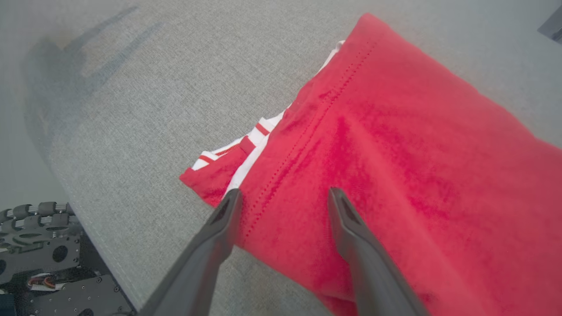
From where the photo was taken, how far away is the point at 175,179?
0.142 meters

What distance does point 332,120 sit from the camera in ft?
0.400

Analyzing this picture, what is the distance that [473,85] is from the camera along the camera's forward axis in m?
0.171

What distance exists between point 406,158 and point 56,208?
23.2cm

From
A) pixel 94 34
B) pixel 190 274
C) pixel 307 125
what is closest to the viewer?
pixel 190 274

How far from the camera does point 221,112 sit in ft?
0.519

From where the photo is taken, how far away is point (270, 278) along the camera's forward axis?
120mm

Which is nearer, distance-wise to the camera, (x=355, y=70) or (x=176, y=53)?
(x=355, y=70)

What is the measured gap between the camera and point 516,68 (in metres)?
0.187

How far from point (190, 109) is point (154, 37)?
9.5 cm

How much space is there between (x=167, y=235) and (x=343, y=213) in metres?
0.108

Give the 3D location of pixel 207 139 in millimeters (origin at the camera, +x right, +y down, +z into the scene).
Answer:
(-51, -13, 151)

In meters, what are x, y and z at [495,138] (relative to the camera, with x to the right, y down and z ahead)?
(0.116, -0.011, 0.112)

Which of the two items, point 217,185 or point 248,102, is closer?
point 217,185

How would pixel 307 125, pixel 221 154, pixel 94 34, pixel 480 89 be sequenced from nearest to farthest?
pixel 307 125 → pixel 221 154 → pixel 480 89 → pixel 94 34

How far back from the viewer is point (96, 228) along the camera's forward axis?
0.453ft

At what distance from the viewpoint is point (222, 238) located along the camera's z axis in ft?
0.254

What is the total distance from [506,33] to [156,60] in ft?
1.141

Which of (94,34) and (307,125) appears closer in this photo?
(307,125)

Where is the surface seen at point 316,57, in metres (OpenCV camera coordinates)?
(0.030, -0.082, 0.178)

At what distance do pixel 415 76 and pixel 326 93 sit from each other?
50mm

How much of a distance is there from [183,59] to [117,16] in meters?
0.109

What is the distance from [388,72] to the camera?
124 mm
